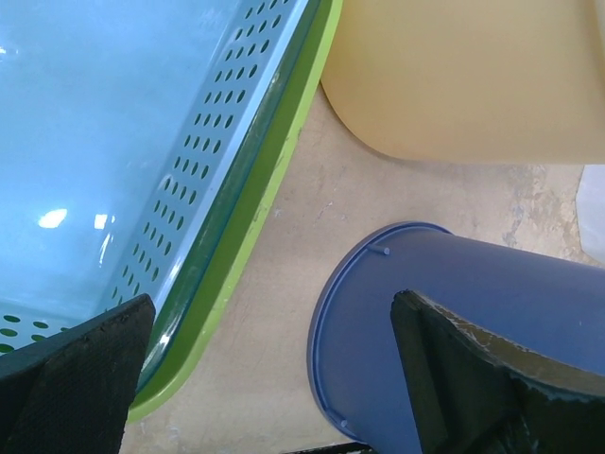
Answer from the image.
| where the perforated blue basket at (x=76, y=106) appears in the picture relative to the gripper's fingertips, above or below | Above. |
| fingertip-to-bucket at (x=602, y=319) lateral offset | 181 mm right. |
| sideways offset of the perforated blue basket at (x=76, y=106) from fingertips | 125 mm left. |
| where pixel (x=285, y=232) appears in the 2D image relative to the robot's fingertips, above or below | Above. |
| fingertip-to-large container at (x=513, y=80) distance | 165 mm. |
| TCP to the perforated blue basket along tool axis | 134 mm. |
